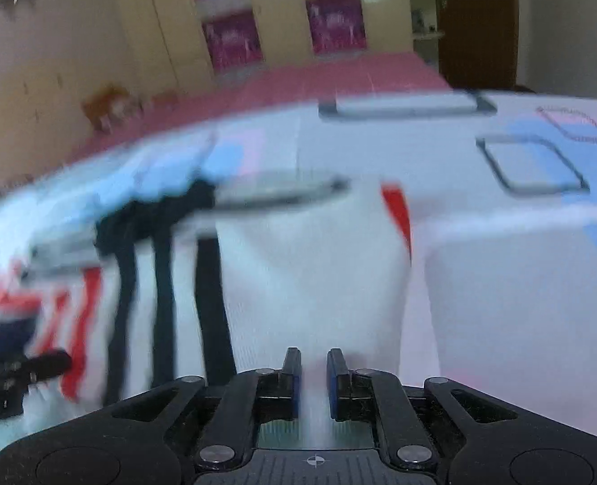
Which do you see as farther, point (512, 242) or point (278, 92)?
point (278, 92)

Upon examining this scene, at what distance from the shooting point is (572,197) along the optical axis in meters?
0.227

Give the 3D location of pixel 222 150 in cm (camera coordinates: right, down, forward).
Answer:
(-9.4, -11.5, 40.1)

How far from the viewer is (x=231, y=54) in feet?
7.187

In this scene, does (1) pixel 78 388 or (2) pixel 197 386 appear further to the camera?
(1) pixel 78 388

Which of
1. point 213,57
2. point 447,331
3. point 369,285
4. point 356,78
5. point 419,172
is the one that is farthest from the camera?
point 213,57

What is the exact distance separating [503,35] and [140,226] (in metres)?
3.422

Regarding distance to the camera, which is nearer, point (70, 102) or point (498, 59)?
point (70, 102)

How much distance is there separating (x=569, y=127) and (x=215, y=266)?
18.50 inches

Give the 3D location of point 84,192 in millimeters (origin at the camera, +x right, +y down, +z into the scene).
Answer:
(-324, -84, 432)

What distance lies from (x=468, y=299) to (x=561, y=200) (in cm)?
15.7

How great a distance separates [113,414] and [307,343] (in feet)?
0.386

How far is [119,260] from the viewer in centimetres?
27.2

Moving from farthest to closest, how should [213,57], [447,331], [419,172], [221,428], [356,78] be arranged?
[213,57], [356,78], [419,172], [447,331], [221,428]

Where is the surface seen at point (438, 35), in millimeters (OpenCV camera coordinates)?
(1125, -1770, 2241)

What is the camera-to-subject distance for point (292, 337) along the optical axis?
17.5 cm

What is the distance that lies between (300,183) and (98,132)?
193.5 cm

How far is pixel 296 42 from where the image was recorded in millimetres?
2144

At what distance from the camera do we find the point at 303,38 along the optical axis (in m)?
2.123

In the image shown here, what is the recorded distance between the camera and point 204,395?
0.268ft

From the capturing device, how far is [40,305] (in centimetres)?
25.4

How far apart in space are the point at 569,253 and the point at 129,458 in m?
0.266

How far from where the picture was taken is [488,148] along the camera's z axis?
303 millimetres
